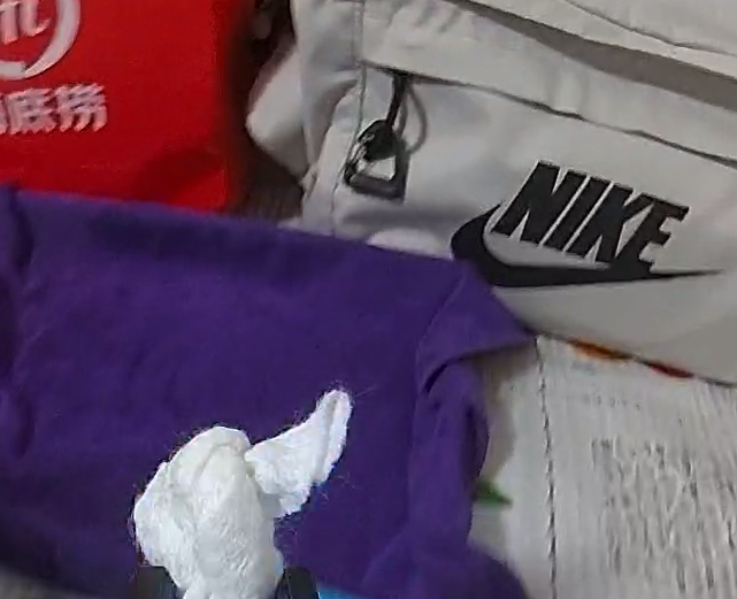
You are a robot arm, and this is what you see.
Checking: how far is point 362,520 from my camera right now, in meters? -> About 0.274 m.
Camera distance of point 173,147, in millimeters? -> 389 mm, roughly.
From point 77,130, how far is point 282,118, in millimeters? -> roughly 118 mm
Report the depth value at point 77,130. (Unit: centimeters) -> Estimated at 37.9 cm.
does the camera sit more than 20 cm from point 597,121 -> yes
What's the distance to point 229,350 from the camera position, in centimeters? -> 34.8 cm, roughly.
